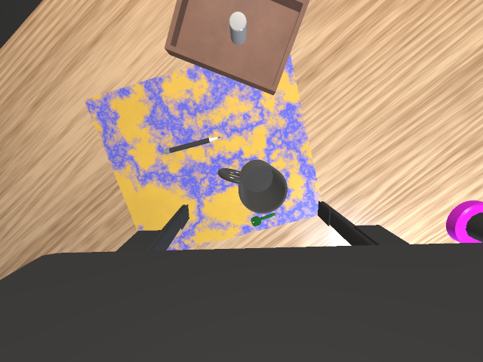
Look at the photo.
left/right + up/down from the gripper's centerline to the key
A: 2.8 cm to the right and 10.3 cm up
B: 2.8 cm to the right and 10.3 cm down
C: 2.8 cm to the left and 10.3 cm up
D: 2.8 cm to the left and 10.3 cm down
B
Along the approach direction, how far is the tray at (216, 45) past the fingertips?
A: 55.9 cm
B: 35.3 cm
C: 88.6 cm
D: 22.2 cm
D
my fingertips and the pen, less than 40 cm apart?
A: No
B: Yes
B
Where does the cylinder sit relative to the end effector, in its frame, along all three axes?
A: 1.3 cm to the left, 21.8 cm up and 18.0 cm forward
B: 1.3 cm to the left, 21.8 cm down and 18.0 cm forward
A
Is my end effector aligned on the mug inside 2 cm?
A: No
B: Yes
A
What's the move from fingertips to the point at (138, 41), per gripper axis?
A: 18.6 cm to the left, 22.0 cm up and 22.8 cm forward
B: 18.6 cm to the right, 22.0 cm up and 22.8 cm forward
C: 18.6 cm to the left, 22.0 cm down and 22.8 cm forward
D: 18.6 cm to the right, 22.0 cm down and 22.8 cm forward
A
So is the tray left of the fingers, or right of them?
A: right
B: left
B
